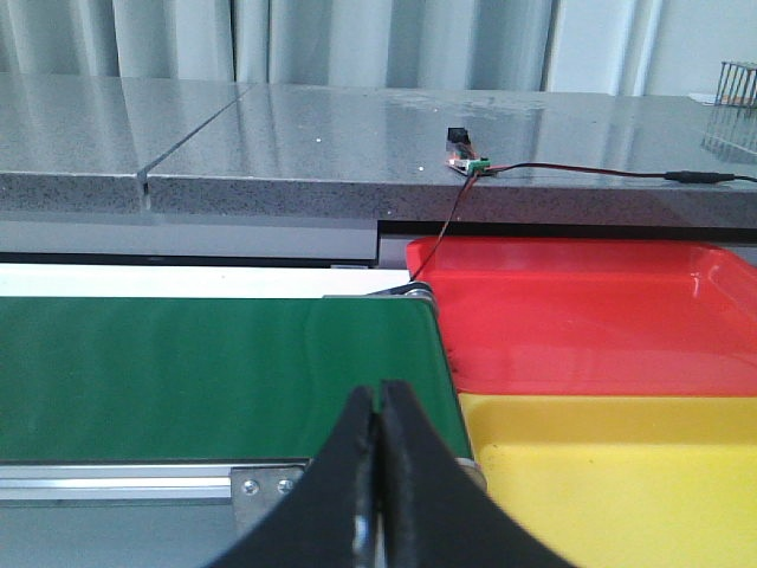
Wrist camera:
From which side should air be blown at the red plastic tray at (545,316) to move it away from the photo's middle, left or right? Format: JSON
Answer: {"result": "left"}
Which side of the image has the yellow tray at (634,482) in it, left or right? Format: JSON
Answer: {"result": "right"}
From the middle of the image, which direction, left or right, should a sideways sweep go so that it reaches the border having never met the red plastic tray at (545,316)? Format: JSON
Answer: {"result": "left"}
